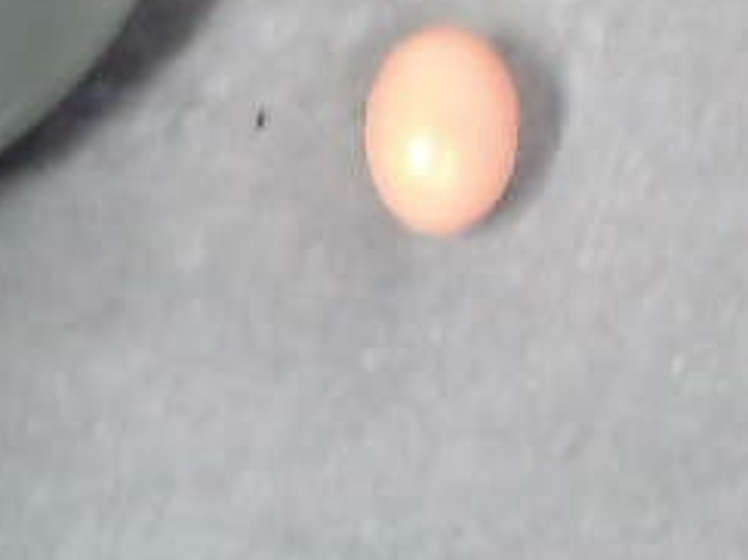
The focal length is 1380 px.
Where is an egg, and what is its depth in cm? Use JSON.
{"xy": [441, 127], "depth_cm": 36.8}
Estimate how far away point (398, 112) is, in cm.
37.3
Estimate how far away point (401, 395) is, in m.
0.38
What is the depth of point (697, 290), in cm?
37.3
